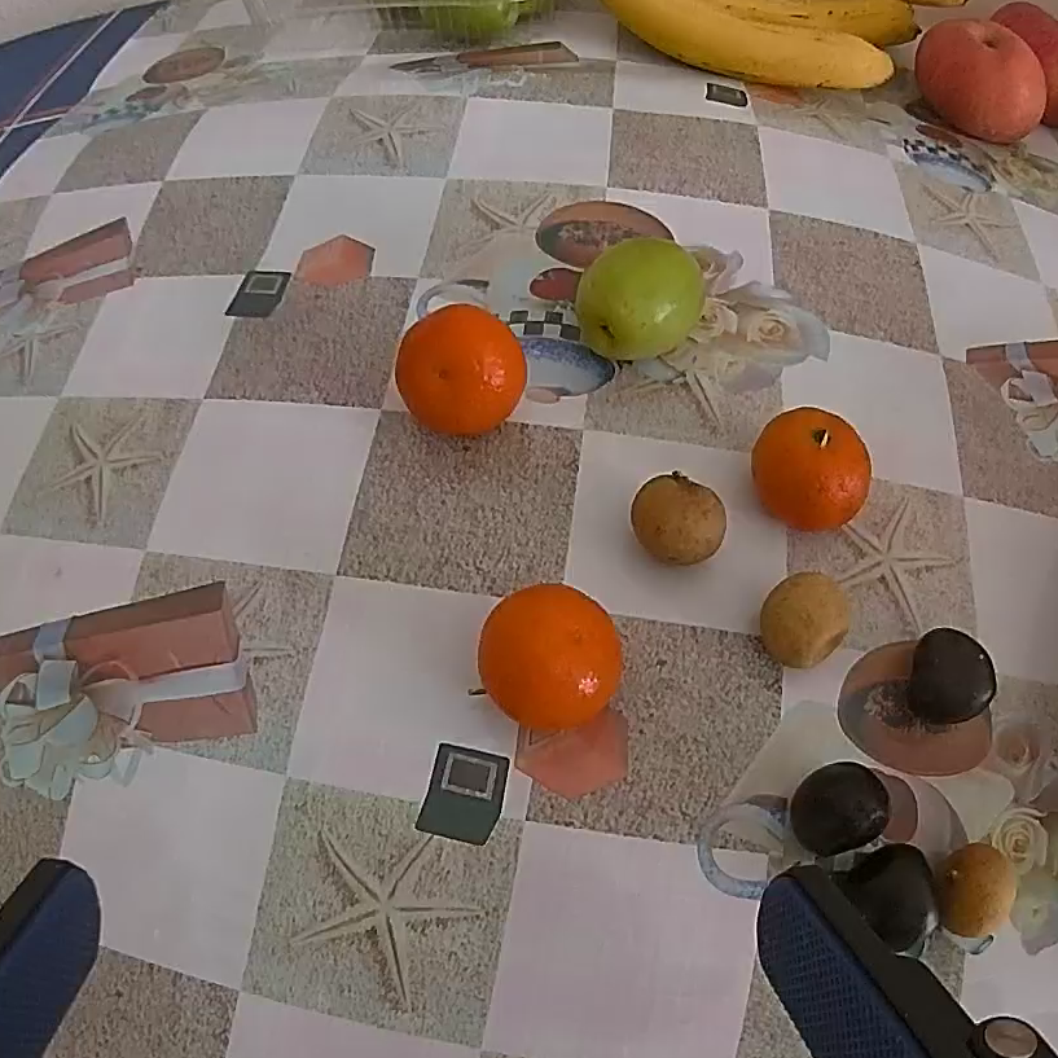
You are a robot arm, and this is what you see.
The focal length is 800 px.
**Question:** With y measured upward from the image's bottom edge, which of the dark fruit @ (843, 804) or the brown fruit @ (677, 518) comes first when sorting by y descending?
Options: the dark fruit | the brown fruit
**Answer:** the brown fruit

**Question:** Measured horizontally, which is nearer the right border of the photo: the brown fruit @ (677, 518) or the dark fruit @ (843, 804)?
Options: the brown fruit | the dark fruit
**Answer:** the dark fruit

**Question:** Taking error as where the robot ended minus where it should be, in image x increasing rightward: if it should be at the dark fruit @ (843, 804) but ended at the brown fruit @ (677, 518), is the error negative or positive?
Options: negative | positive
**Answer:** negative

